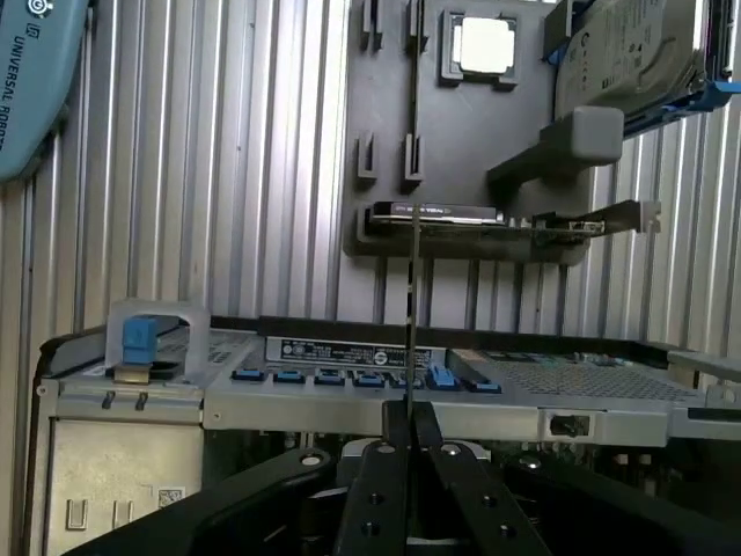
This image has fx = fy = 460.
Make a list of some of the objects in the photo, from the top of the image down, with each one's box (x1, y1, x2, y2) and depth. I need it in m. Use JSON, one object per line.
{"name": "computer processor", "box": [555, 0, 741, 137], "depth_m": 0.261}
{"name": "computer processor", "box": [438, 5, 521, 92], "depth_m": 0.359}
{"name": "hard drive", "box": [369, 202, 505, 226], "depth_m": 0.301}
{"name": "metal server chassis", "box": [27, 317, 741, 555], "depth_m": 0.206}

